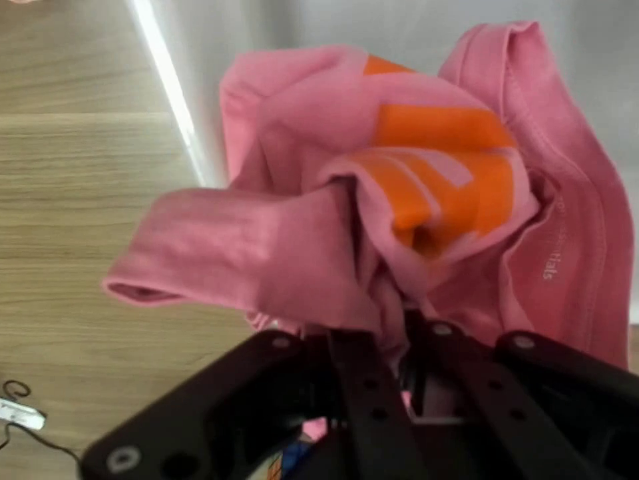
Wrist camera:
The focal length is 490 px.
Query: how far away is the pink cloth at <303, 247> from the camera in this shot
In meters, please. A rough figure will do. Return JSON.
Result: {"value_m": 0.13}
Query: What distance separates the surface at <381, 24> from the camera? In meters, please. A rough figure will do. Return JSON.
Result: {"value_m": 0.26}
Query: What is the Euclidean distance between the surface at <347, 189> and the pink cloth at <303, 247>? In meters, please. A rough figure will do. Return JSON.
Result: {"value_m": 0.02}
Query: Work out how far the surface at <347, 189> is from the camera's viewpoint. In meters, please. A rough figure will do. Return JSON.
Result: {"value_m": 0.14}
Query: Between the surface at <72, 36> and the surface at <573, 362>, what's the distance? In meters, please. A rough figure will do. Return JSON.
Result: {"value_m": 0.30}
